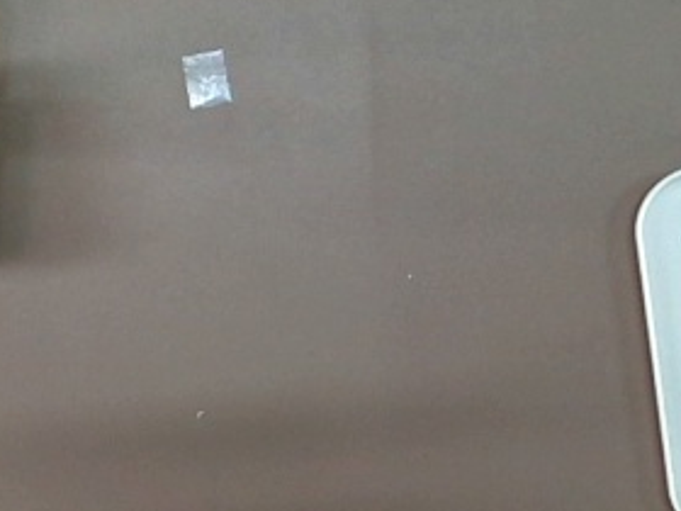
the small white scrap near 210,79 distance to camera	0.54 meters
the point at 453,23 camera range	0.55 meters
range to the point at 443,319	0.56 meters
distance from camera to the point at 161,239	0.54 meters
